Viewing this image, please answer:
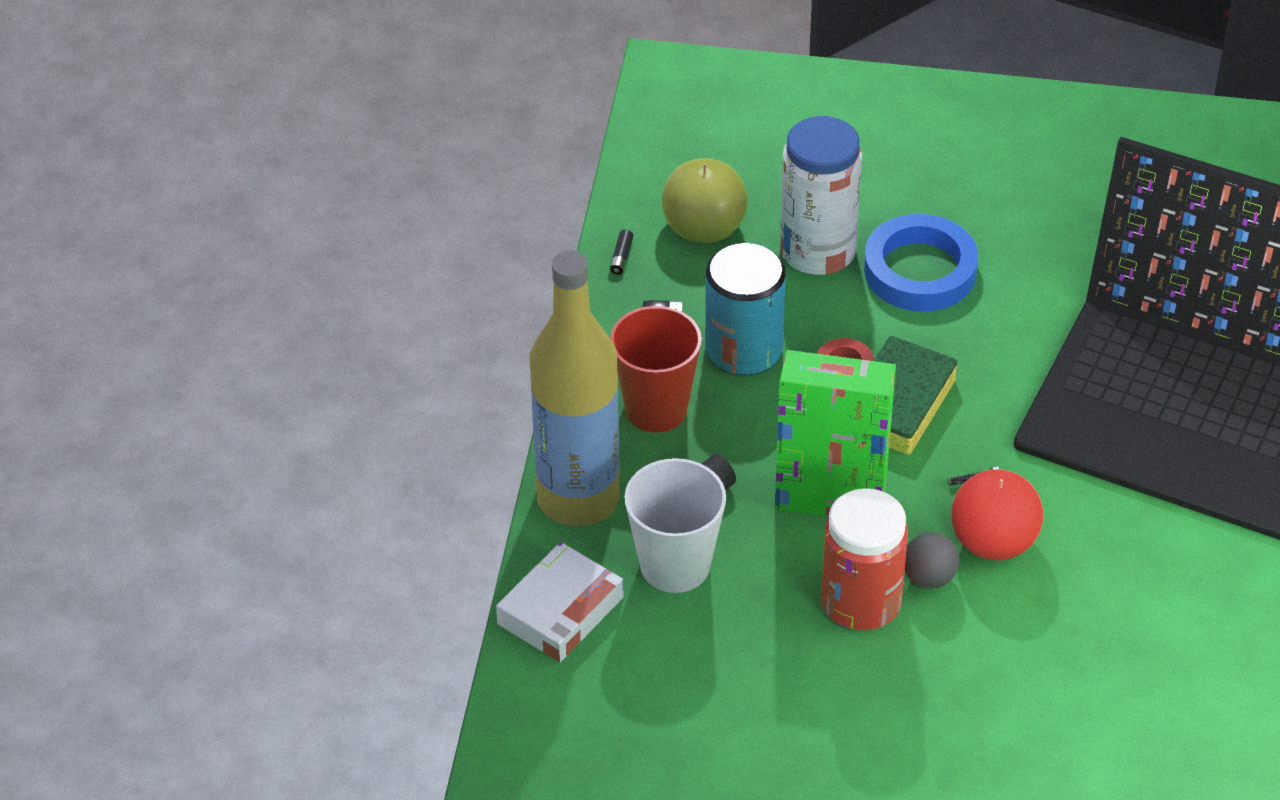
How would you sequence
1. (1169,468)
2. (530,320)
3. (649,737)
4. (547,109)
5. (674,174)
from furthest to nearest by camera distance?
(547,109) > (530,320) > (674,174) > (1169,468) > (649,737)

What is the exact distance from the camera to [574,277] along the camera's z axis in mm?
2517

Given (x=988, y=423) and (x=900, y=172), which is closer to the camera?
(x=988, y=423)

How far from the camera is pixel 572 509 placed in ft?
8.879

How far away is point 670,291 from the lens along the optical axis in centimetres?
292.1

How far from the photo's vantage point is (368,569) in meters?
3.647

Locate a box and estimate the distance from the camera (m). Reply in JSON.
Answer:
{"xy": [560, 601], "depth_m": 2.631}

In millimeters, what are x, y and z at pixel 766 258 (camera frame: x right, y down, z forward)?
(118, -132, 2795)

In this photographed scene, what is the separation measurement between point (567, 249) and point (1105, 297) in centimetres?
125.9

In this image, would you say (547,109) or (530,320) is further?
(547,109)

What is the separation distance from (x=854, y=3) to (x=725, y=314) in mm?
1529

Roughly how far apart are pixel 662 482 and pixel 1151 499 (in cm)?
45.3

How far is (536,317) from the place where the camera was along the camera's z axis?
12.885ft

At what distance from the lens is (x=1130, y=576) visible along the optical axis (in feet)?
8.790

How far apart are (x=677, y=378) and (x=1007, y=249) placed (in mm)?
415

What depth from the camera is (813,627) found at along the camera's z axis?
8.675 feet

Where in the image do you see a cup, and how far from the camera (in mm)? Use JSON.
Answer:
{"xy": [656, 365], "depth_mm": 2816}

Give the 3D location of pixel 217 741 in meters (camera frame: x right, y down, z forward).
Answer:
(-0.489, 0.395, 3.479)

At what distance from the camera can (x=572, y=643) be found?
8.604ft
